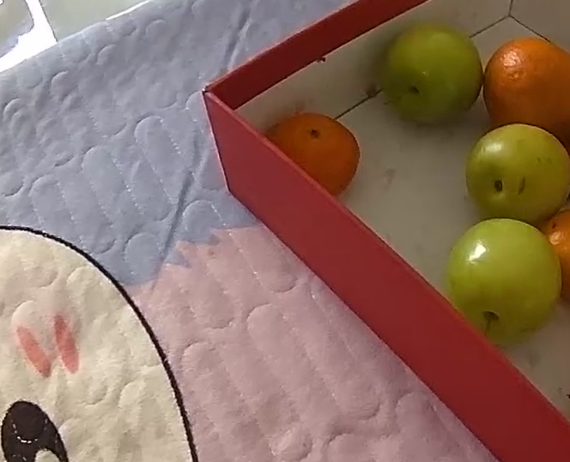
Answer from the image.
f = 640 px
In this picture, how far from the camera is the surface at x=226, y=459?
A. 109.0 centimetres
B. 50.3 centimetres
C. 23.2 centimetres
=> C.
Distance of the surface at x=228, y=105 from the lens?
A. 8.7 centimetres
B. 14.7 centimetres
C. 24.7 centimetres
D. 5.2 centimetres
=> C.
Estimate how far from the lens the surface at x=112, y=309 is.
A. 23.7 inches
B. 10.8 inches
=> B.
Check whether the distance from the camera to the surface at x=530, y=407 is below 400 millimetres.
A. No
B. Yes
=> B.
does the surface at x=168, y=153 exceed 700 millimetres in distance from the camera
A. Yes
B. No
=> B.
